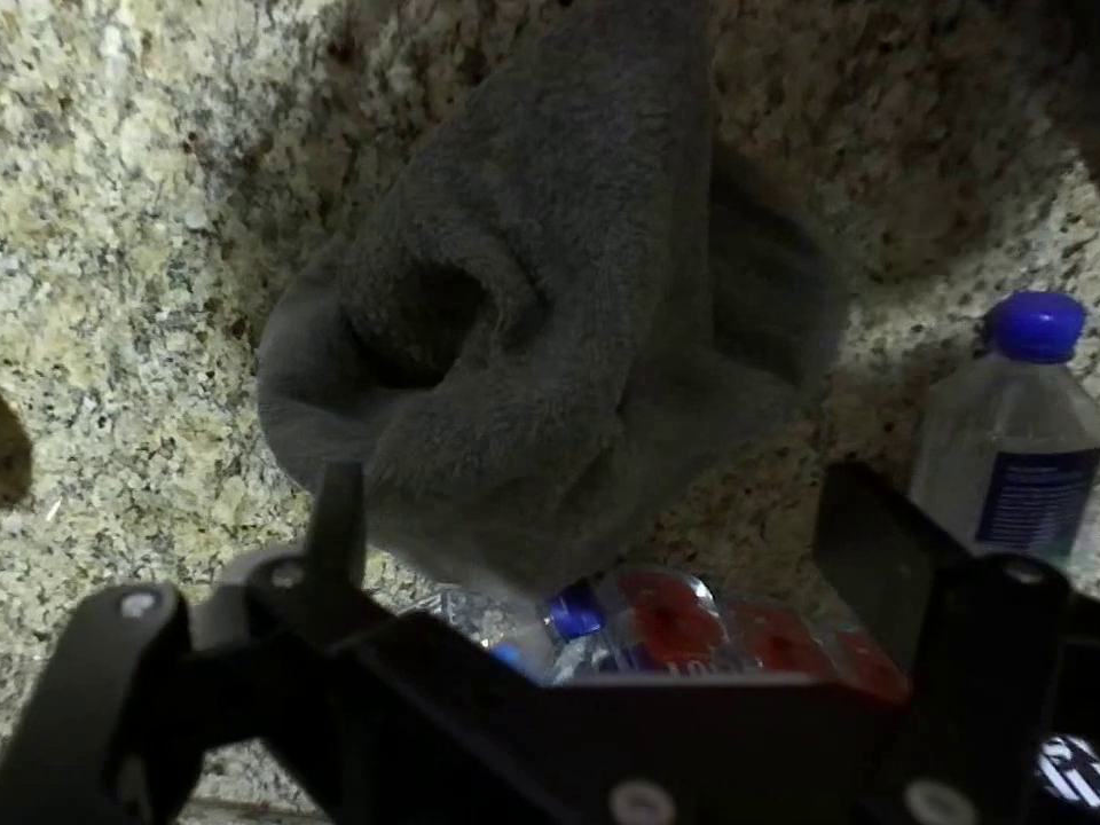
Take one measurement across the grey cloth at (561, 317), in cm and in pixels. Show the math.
Real size ~ 17.6 cm
Endpoints: (419, 142), (693, 479)
Size in the image = sqrt((693 - 419)**2 + (479 - 142)**2) = 434 px
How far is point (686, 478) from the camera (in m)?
0.357
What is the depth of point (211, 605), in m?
0.118
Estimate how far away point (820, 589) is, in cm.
48.7
